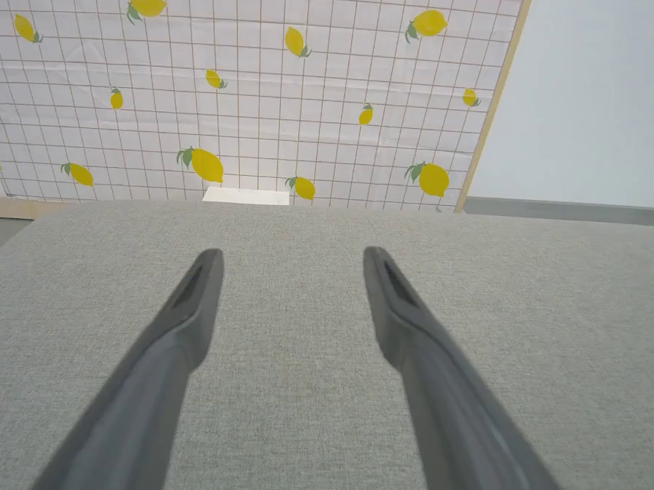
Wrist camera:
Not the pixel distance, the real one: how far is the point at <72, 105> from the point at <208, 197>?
Approx. 36.4 cm

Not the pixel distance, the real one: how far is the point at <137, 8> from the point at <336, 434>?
Approx. 81.5 cm

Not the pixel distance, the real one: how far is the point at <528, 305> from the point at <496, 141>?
Approx. 86.8 cm

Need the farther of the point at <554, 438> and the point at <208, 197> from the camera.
The point at <208, 197>

